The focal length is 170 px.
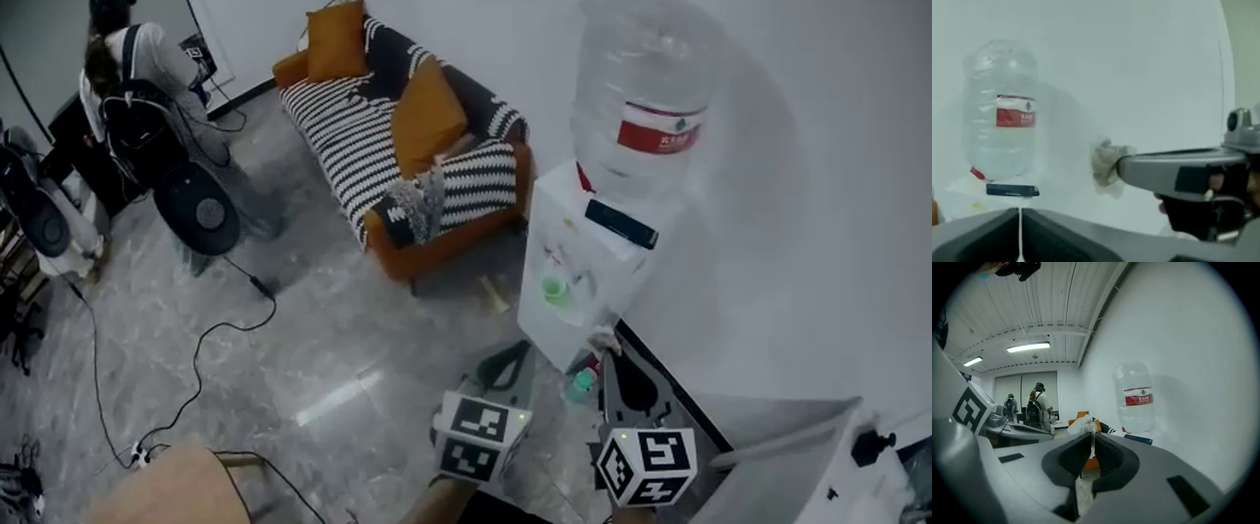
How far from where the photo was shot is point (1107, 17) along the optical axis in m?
0.756

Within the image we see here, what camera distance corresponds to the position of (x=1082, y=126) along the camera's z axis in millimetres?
752

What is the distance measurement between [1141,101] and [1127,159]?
674 millimetres

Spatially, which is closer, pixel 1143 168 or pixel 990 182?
pixel 1143 168

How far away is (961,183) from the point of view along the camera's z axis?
1.384ft

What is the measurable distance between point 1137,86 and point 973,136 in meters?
0.700

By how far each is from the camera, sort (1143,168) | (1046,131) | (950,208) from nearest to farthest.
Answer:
(1143,168) < (950,208) < (1046,131)

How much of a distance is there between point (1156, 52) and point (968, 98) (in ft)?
2.715

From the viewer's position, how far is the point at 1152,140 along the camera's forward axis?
2.653 feet

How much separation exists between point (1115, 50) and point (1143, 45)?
0.140 m

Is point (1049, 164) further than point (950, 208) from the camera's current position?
Yes

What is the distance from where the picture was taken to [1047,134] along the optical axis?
0.730 meters

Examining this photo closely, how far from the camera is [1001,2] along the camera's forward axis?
0.665 metres

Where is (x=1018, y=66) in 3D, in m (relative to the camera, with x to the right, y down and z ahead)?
(-0.226, -0.206, 0.463)

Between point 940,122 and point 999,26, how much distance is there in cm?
62.0

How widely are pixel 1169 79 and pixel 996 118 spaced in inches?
30.07

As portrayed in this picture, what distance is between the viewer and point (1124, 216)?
80.2 cm

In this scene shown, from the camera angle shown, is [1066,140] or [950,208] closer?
[950,208]

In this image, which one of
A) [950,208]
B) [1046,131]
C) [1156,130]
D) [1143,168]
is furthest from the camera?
[1156,130]

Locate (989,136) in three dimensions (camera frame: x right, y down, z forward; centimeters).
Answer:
(-30.7, 1.8, 42.7)

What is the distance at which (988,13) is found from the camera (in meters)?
0.655

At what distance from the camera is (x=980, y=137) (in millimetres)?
423

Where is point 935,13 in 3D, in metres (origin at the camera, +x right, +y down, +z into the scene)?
(-0.900, -0.768, 0.586)
